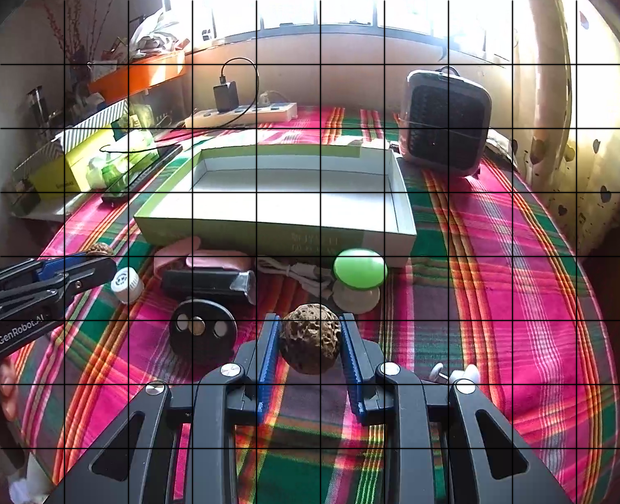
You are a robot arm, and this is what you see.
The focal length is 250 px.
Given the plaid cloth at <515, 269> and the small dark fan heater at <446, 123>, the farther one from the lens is the small dark fan heater.
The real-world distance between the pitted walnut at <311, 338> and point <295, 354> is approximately 1.2 centimetres.
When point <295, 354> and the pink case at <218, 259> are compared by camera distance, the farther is the pink case at <218, 259>.
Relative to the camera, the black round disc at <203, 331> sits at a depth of 13.5 centimetres.
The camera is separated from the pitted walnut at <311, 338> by 9.8 centimetres.
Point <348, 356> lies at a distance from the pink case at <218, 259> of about 12.0 centimetres.
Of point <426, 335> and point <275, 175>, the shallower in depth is point <426, 335>.
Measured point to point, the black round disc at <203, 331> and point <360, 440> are 10.8 centimetres apart.
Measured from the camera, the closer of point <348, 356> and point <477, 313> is point <348, 356>.
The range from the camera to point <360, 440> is 10.6 centimetres.
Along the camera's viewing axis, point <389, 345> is 14.7 centimetres out.
